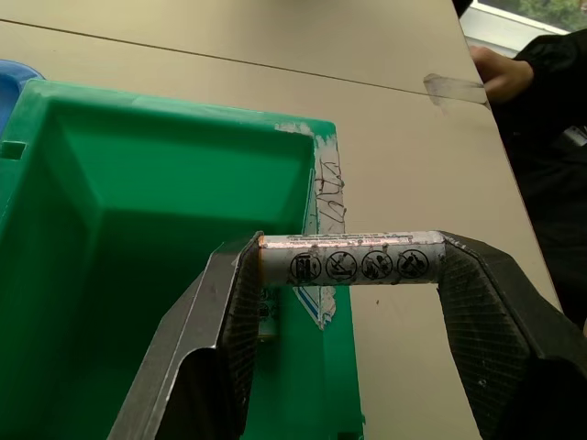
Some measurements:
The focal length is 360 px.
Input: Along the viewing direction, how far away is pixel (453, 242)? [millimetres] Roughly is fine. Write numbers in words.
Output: Eighty-nine millimetres
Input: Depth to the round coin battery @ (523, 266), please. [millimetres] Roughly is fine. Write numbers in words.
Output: Not in view
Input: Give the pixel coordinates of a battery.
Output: (351, 259)
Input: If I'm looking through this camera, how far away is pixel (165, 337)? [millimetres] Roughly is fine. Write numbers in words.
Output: Sixty-two millimetres
